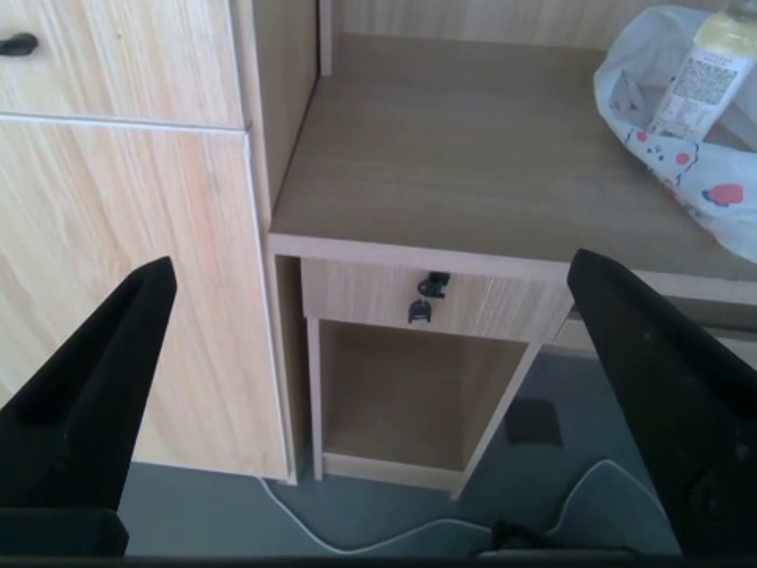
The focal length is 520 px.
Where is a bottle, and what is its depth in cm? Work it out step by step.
Location: (734, 33)
Endpoints: (689, 52), (742, 83)
Apparent size = √((742 − 689)² + (83 − 52)²) = 61 px
True size ≈ 5.8 cm
Distance from the camera = focal length × true size ÷ apparent size = 520 × 5.8 ÷ 61 = 49.4 cm
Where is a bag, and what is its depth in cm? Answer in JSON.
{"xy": [743, 179], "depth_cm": 44.4}
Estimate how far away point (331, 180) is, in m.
0.546
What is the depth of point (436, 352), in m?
1.057
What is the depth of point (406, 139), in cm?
59.3
